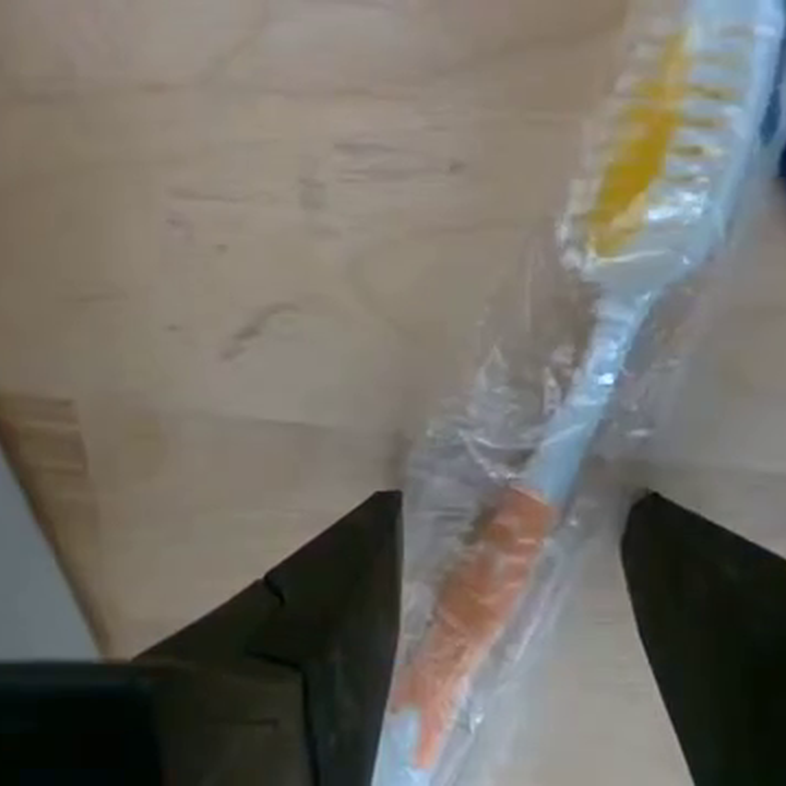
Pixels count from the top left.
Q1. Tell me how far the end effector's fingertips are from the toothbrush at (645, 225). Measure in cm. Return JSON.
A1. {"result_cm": 4.8}

